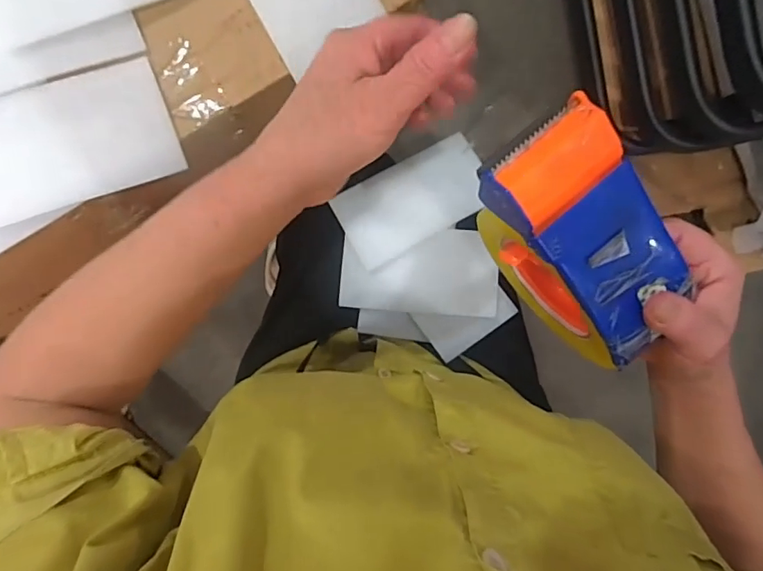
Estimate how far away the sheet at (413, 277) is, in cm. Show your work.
Opposite edges: (341, 265), (498, 274)
True size: about 14.3 cm
Size in the image = sqrt((498 - 341)^2 + (274 - 265)^2) = 157 px
Focal length: about 510 px
Distance from the camera = focal length * true size / size in the image = 510 * 14.3 / 157 = 46.5 cm
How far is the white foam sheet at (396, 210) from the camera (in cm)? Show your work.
Opposite edges: (345, 235), (480, 161)
True size: about 14.1 cm
Size in the image = sqrt((480 - 345)^2 + (235 - 161)^2) = 154 px
Distance from the camera = focal length * true size / size in the image = 510 * 14.1 / 154 = 46.7 cm
